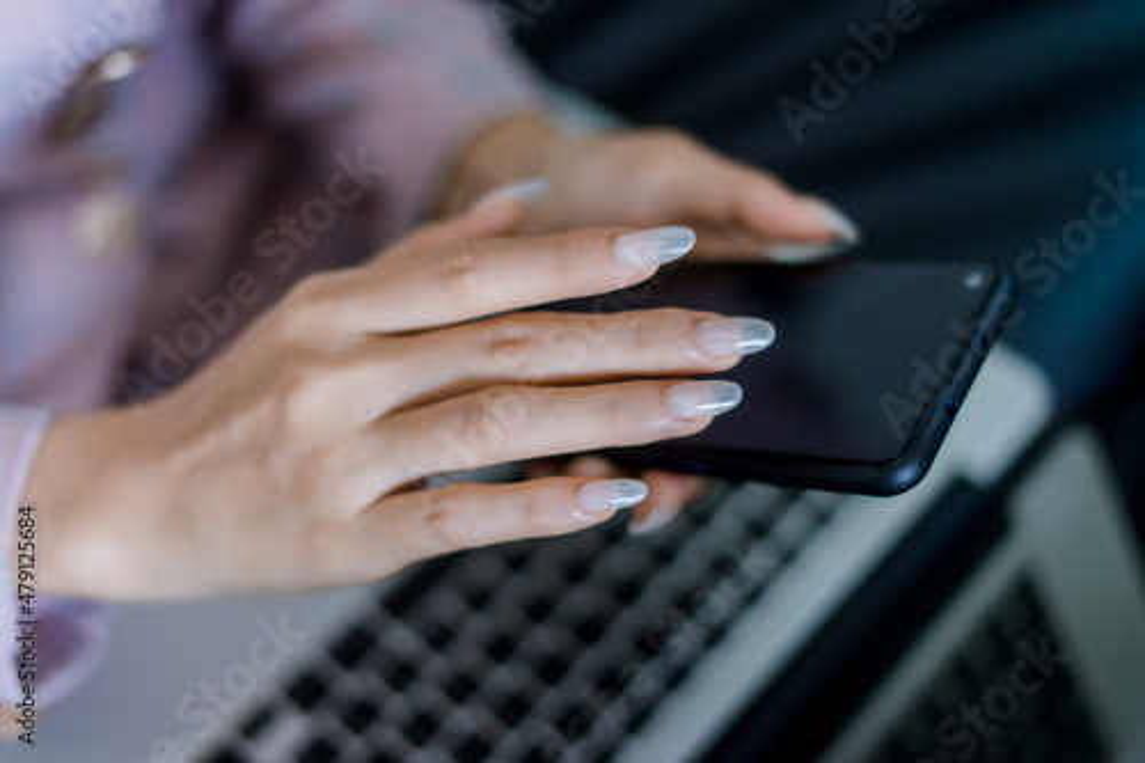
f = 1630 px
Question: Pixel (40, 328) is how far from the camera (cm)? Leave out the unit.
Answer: 49

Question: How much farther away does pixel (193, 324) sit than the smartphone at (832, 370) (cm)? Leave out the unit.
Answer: 12

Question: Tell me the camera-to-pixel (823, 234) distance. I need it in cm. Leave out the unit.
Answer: 48

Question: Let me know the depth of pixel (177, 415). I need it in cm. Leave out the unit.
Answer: 43

